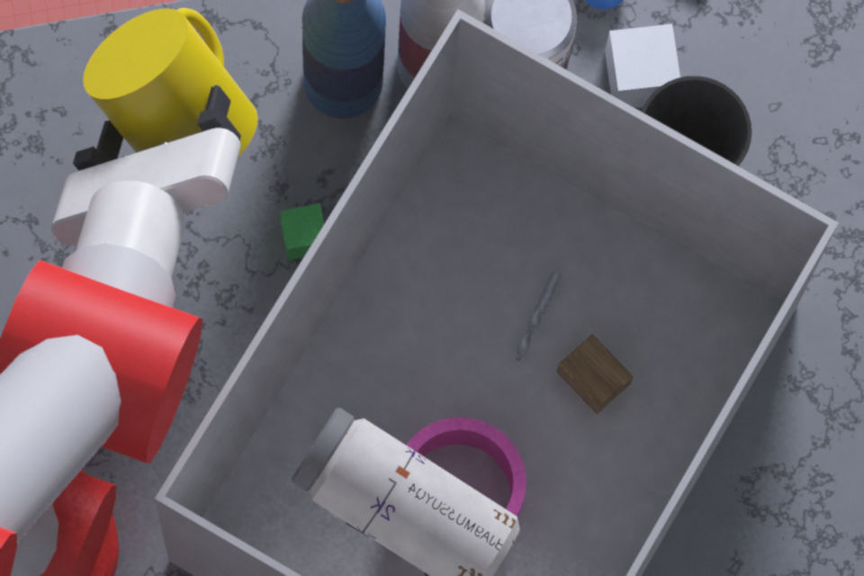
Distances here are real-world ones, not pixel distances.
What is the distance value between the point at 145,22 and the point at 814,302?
0.540 metres

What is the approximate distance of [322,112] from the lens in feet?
8.779

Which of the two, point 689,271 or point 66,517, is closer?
point 66,517

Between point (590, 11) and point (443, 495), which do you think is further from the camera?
point (590, 11)

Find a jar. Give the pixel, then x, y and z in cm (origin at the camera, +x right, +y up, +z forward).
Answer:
(404, 500), at (-1.9, -14.4, 242.3)

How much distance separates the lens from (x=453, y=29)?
2.464 metres

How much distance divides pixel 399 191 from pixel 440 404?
16.1 cm

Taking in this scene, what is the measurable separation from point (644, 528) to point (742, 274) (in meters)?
0.203

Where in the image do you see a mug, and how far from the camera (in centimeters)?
[163,79], 246.2 centimeters

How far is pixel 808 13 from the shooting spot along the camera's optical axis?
8.885 ft

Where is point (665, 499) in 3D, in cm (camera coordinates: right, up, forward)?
(17.0, -15.4, 260.4)

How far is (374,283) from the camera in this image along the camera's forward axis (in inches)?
103.93

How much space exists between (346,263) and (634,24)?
0.303 metres

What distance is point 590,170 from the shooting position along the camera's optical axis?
2.611 meters

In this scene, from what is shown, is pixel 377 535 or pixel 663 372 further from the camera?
pixel 663 372

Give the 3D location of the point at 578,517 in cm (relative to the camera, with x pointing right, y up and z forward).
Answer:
(10.6, -16.6, 259.9)

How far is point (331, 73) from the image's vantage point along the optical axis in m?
2.577

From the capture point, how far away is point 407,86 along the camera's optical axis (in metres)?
2.679

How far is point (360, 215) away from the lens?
2.523 m
